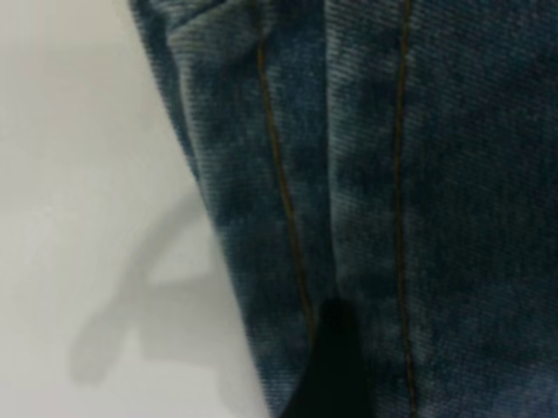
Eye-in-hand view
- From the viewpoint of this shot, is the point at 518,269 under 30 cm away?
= yes
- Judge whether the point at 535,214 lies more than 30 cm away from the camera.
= no
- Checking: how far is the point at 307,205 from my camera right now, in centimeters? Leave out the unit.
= 12.0
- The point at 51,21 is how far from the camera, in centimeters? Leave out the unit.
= 12.5
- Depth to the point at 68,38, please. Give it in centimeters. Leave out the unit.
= 12.5
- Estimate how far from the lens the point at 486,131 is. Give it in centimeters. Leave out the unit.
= 11.2
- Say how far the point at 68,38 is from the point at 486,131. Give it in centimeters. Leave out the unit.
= 9.6
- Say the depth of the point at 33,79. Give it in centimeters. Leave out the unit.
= 12.8
